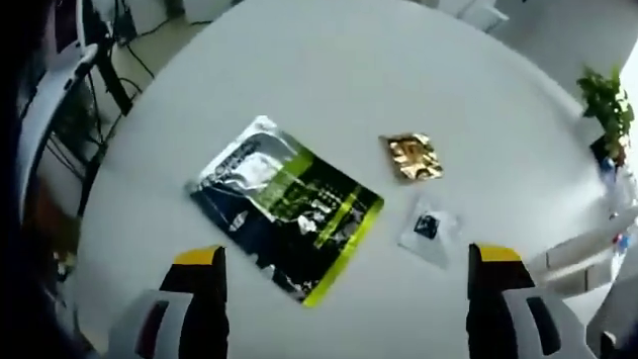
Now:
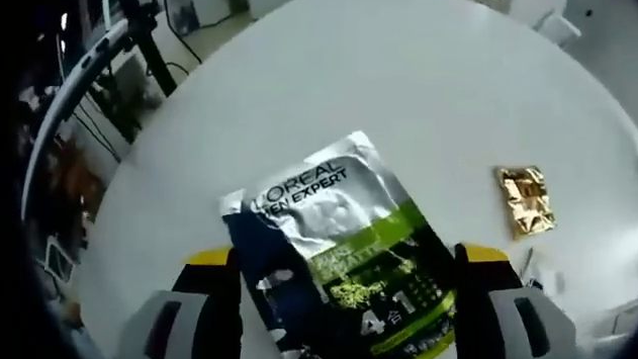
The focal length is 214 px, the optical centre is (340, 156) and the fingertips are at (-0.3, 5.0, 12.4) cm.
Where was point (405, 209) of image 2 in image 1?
[302, 153]
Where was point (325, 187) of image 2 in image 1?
[249, 154]
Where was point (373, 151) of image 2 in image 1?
[273, 125]
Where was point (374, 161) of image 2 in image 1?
[276, 131]
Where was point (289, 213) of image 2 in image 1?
[233, 178]
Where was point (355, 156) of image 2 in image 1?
[263, 131]
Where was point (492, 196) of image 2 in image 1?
[380, 156]
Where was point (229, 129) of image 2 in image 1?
[186, 130]
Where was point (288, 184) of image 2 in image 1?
[227, 161]
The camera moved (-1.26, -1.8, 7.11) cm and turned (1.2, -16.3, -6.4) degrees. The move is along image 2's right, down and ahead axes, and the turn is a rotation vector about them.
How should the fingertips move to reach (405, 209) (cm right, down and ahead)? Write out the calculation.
Match in image 1: (302, 153)
Lens distortion: too large to triangulate
Depth ~ 13.0 cm
Right of the camera ~ 4.2 cm
Down from the camera ~ 3.4 cm
Offset = (right, down, depth) - fingertips = (4.2, 3.4, 13.0) - (-0.3, 5.0, 12.4) = (4.5, -1.6, 0.6) cm
Is that point where the fingertips would close? maybe
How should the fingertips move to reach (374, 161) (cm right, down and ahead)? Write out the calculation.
Match in image 1: (276, 131)
Lens distortion: too large to triangulate
Depth ~ 15.3 cm
Right of the camera = (x - centre x) * depth / focal length = (374 - 340) * 15.3 / 214 = 2.4 cm
Down from the camera = (y - centre y) * depth / focal length = (161 - 156) * 15.3 / 214 = 0.4 cm
Offset = (right, down, depth) - fingertips = (2.4, 0.4, 15.3) - (-0.3, 5.0, 12.4) = (2.7, -4.6, 2.9) cm
Is that point where the fingertips would close? no
